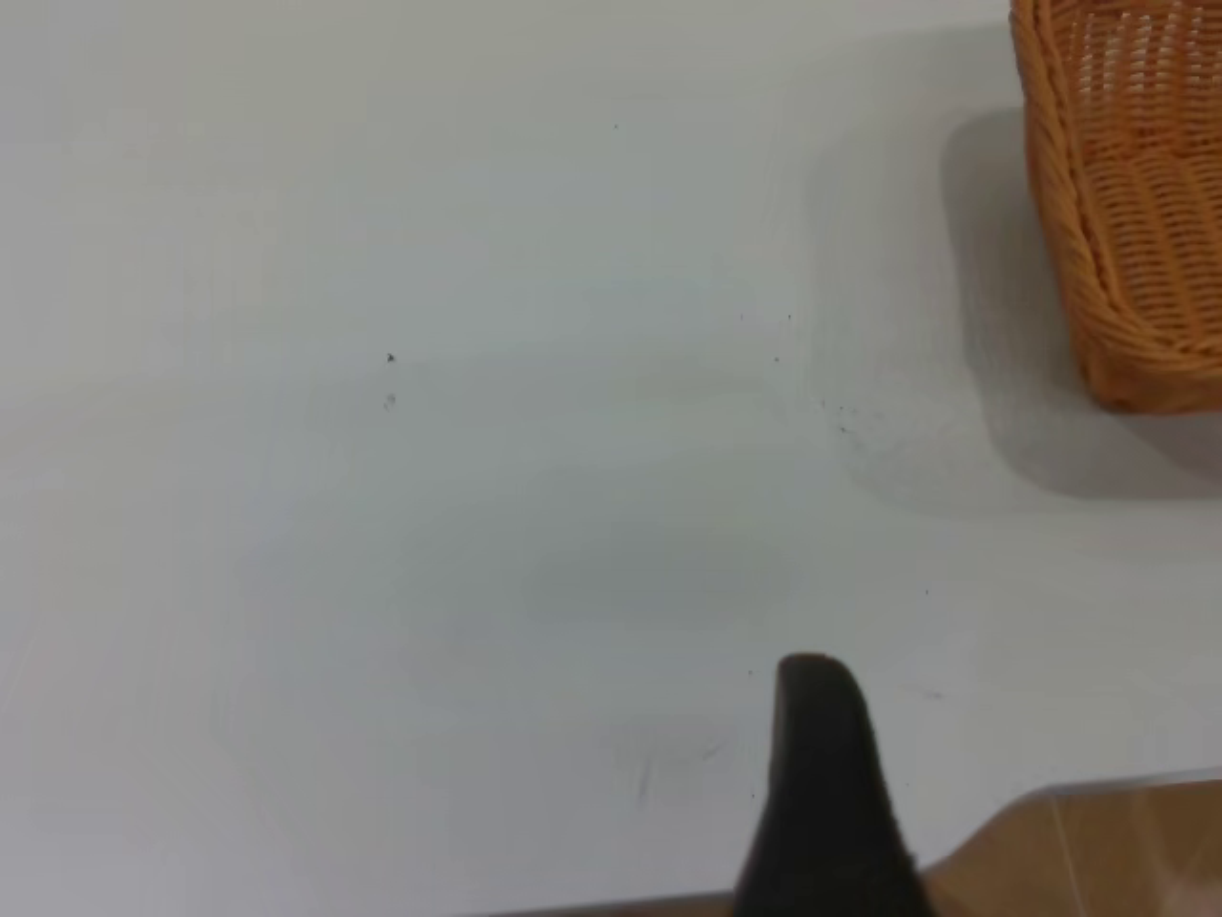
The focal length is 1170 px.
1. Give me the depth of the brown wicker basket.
52 centimeters
